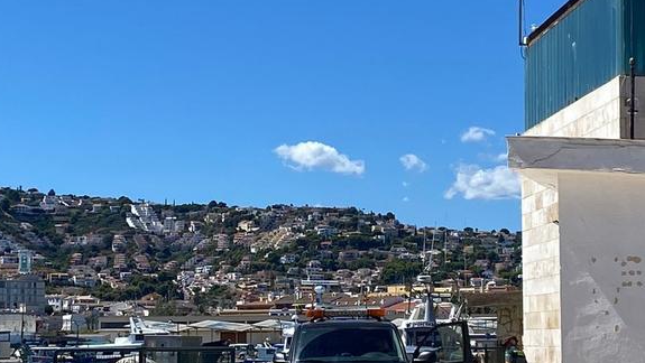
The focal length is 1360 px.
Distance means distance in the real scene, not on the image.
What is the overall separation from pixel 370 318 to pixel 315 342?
6.57 ft

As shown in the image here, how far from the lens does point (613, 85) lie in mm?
19938

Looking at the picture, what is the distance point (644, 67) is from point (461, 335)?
6447 mm

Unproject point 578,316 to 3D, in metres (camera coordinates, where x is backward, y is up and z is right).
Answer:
(-13.30, -1.32, 2.50)

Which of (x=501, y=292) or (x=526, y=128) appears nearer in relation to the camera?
(x=526, y=128)

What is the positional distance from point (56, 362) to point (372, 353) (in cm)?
483

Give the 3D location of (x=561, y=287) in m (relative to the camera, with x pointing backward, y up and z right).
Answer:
(-13.16, -1.02, 2.31)

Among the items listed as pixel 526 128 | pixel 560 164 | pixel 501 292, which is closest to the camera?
pixel 560 164

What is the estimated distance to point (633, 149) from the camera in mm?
13086

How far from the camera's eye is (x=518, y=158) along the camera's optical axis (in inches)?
514

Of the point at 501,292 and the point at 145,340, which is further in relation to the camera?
the point at 501,292

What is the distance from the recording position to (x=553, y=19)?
23392 mm

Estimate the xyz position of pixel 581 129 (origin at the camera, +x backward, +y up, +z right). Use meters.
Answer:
(-21.37, 0.81, 4.05)

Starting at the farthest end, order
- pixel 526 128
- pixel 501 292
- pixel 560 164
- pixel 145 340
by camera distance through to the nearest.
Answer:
pixel 501 292 → pixel 526 128 → pixel 145 340 → pixel 560 164

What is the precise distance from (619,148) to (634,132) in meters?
6.63

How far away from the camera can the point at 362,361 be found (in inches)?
774

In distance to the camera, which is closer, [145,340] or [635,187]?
[635,187]

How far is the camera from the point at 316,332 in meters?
20.3

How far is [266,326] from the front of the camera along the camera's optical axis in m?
46.1

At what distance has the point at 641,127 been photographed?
19.6 meters

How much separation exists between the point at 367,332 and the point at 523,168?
7.60 meters

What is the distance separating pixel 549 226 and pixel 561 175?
9.60 meters

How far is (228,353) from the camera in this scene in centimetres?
1976
